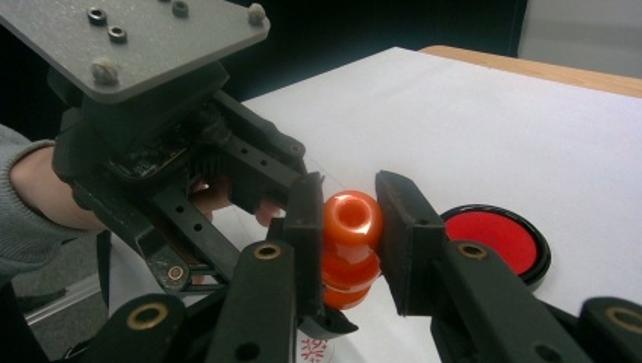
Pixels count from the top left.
The spot at (579, 251) — depth?

The camera is 20.1 cm from the spot at (579, 251).

Distance of the orange stamp near (349, 247) from the lens?

8.5 cm or so.

Distance between the orange stamp near (349, 247) and the spot at (100, 215) please

9.5 cm or so.

If you measured from the camera, would the spot at (230, 248) or the spot at (521, 47) be closer?

It looks like the spot at (230, 248) is nearer.

